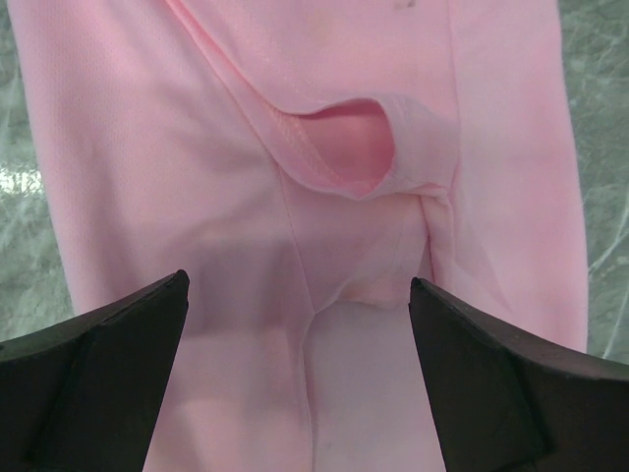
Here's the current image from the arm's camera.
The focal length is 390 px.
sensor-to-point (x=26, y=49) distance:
0.14 meters
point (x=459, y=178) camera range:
0.19 meters
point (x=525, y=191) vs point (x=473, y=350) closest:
point (x=473, y=350)
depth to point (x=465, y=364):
0.09 meters
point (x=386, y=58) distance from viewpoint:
0.18 meters
